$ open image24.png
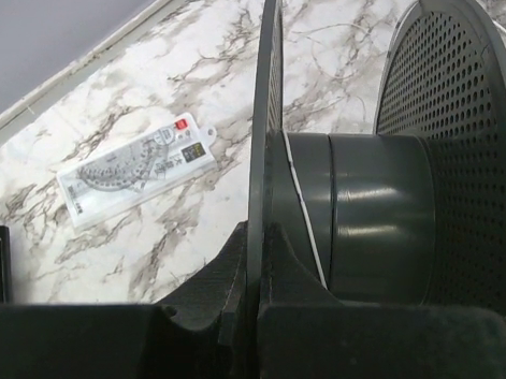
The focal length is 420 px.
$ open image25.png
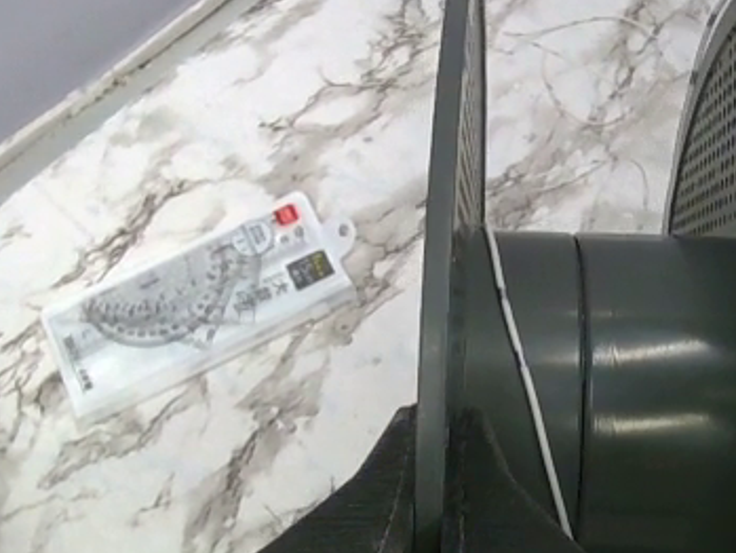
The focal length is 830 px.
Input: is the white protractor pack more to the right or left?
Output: left
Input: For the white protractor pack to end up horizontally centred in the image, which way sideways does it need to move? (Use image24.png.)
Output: right
